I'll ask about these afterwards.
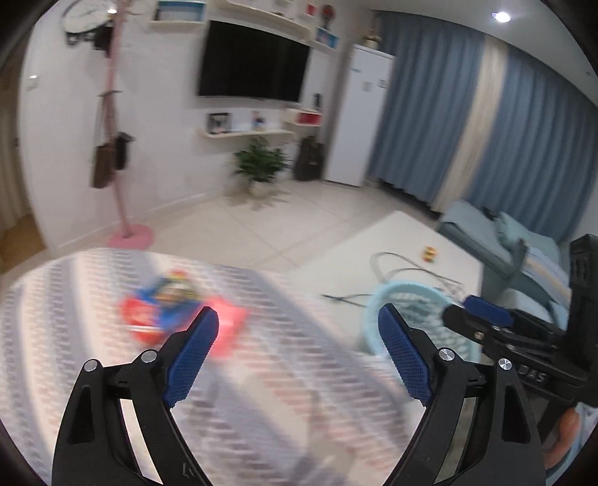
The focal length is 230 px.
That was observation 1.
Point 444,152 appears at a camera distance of 6.9ft.
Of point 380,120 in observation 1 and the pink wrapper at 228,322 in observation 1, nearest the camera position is the pink wrapper at 228,322 in observation 1.
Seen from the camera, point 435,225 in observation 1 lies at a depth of 7.7ft.
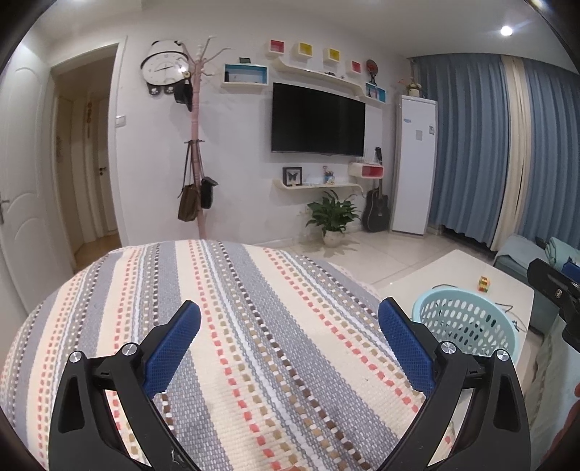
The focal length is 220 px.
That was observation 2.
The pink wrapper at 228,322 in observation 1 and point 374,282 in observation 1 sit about 2.4ft from each other.
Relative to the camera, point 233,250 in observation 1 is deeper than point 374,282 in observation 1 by 2.0ft.
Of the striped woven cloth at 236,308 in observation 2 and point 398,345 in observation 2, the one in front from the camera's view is point 398,345 in observation 2.
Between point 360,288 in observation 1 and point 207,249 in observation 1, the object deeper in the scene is point 207,249 in observation 1.
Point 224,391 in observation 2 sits 0.5ft from the camera.
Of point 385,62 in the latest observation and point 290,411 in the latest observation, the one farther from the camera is point 385,62 in the latest observation.
